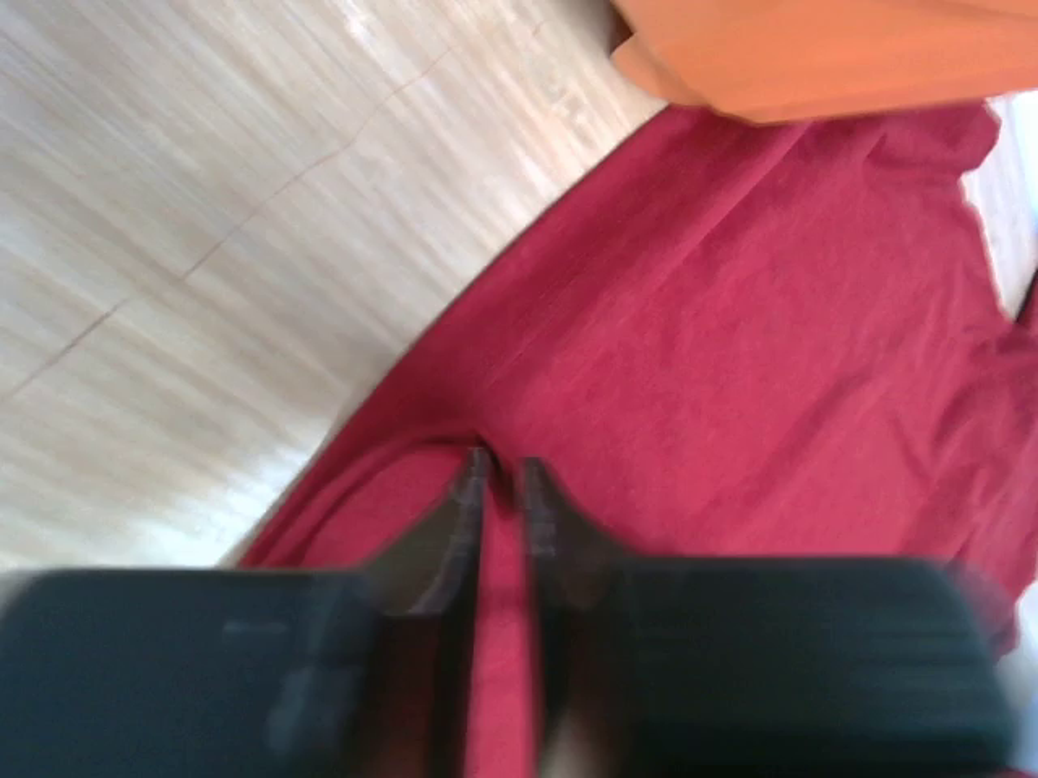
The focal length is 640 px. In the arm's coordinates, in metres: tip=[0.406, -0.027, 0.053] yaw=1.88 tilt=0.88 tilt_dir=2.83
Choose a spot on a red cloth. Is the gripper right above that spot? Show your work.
Red cloth: at (751, 344)
Where the gripper would land: (431, 436)
Error right in the image ≈ 0.148 m
Error up in the image ≈ 0.016 m
Image right, in the arm's axes = (cos(yaw), sin(yaw)) = (cos(1.88), sin(1.88)) = (-0.304, 0.953)
Image up, in the arm's axes = (-sin(yaw), cos(yaw)) = (-0.953, -0.304)
Move = error right * image right + error up * image up = 0.148 * (-0.304, 0.953) + 0.016 * (-0.953, -0.304) = (-0.060, 0.136) m
New position = tip + move = (0.406, -0.027) + (-0.060, 0.136) = (0.346, 0.109) m
Distance to move = sqrt((-0.060)^2 + 0.136^2) = 0.149 m
Lined up (within 0.02 m)? 0.149 >= 0.02, so no
